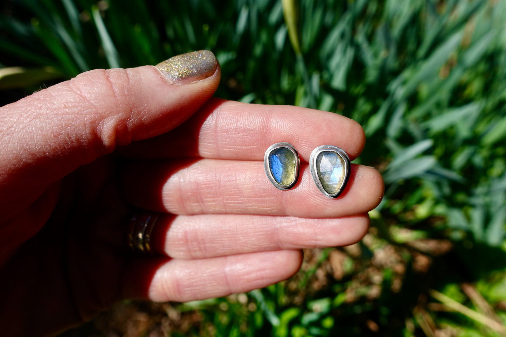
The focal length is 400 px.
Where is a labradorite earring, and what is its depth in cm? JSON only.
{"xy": [330, 169], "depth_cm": 11.4}
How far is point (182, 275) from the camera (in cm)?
13.4
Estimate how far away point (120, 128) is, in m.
0.108
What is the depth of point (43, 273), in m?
0.131
